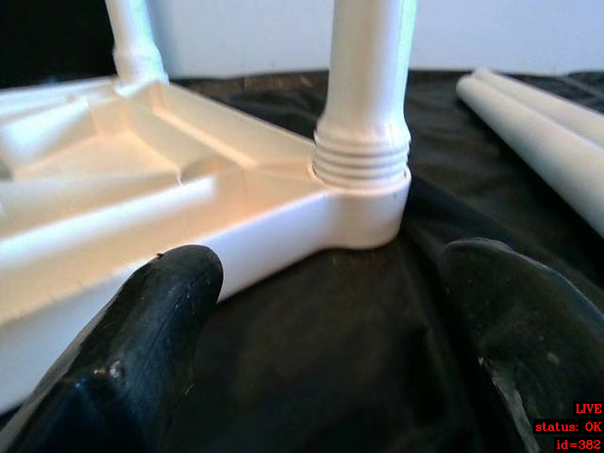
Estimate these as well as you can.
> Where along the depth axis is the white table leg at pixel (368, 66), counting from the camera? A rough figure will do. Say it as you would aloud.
seventeen centimetres
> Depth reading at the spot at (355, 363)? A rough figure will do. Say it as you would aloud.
fifteen centimetres
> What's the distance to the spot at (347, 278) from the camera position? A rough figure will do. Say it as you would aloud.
nineteen centimetres
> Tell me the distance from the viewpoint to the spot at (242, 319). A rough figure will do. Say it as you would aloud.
seventeen centimetres
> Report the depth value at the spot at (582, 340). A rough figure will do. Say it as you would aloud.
six centimetres
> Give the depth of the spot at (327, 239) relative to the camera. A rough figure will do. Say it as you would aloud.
twenty centimetres
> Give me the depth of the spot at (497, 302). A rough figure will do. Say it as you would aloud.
eight centimetres
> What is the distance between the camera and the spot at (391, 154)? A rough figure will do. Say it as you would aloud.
nineteen centimetres
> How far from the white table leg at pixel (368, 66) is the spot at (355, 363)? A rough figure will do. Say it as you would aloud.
thirteen centimetres
